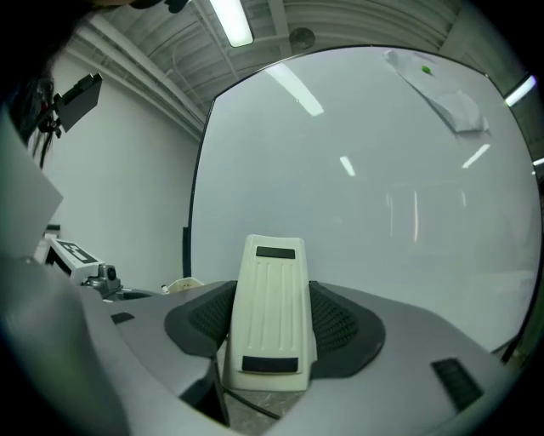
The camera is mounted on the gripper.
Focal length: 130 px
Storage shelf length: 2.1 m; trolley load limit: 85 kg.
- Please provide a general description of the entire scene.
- The photo is a wide-angle view of an indoor space with a ribbed ceiling and bright lights. A large, glossy whiteboard with a sheet of paper attached near its top fills much of the background. In the foreground, a pale object with two dark strips is positioned between the dark pads of a grey gripper.
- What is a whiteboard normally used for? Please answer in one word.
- Writing
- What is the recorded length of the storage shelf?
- It is 2.1 m.
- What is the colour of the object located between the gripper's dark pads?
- The object is off-white.
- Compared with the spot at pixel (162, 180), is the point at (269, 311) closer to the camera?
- Yes
